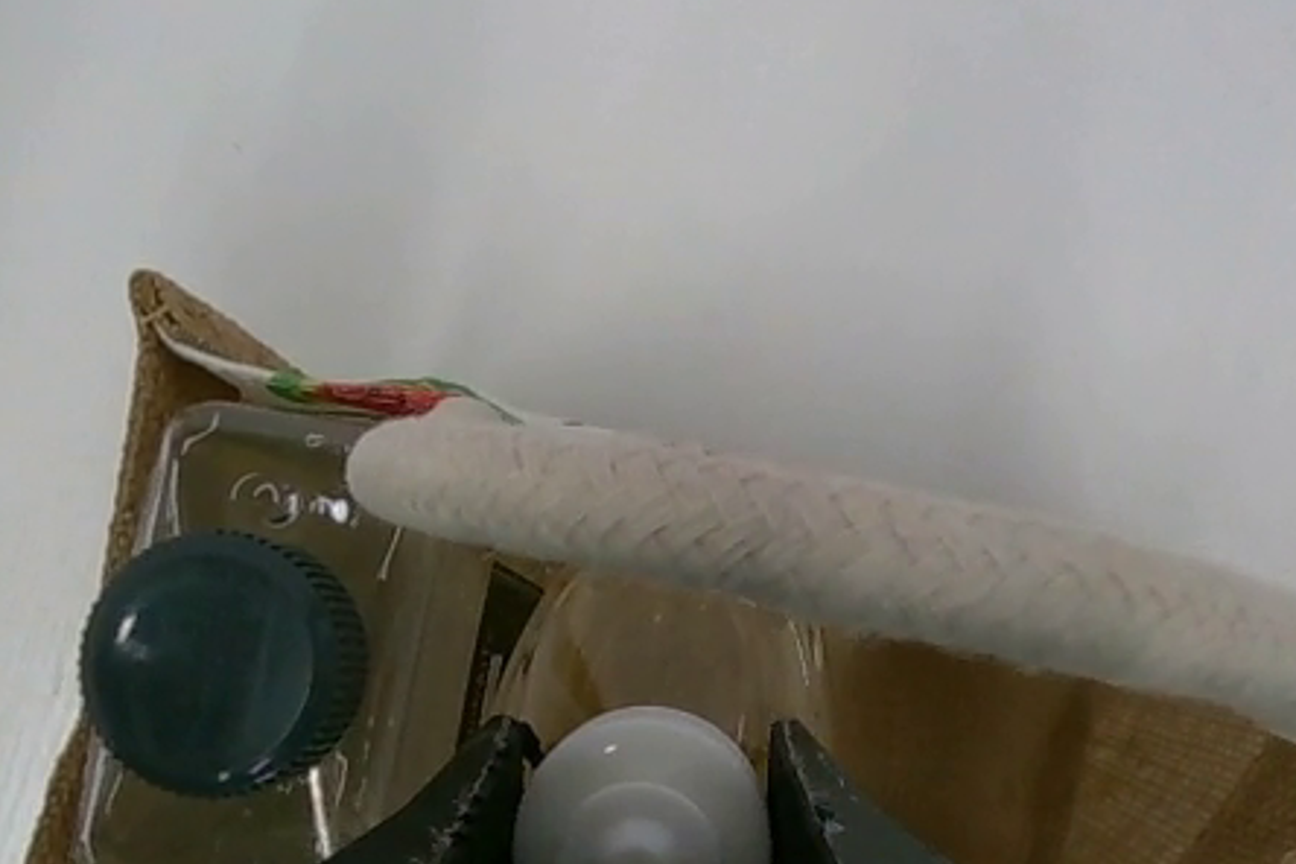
[INFO] which farther the round dark cap @ (223, 666) or the bag: The bag
[INFO] gripper opening for the round dark cap @ (223, 666): 1.4 in
